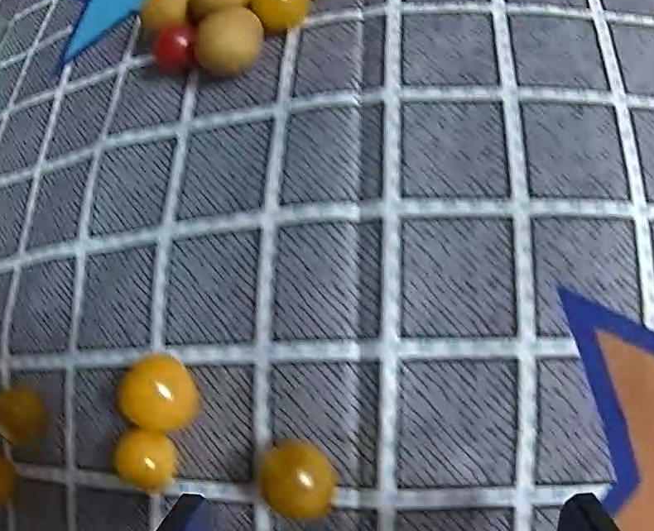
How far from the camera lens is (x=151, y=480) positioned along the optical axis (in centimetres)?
13.7

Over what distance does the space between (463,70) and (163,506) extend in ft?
0.58

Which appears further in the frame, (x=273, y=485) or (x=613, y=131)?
(x=613, y=131)

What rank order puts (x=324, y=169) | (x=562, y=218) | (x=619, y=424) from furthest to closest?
(x=324, y=169), (x=562, y=218), (x=619, y=424)

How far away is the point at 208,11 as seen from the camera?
0.18 meters

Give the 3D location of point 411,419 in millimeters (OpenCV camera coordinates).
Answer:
(23, 43, 137)

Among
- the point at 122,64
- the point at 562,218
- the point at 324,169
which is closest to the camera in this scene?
the point at 562,218

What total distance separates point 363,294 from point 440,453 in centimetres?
5.1

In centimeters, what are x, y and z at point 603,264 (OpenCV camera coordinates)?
(8.1, -0.3, 13.6)

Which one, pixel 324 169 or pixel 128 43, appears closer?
pixel 324 169

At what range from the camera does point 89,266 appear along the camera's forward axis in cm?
18.0

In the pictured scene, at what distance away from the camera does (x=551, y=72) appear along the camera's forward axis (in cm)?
15.8

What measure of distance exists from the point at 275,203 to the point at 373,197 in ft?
0.10

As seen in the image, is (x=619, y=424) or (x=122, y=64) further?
(x=122, y=64)

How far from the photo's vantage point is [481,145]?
6.15 inches

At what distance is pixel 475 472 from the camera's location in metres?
0.13

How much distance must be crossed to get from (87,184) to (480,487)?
18.0 centimetres

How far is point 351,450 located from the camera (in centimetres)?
13.9

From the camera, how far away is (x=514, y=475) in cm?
12.6

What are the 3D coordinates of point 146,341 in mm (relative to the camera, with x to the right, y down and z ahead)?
(-62, 24, 165)

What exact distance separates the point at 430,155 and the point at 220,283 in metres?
0.08

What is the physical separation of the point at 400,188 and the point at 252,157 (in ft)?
0.17

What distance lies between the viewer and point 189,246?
6.68 inches
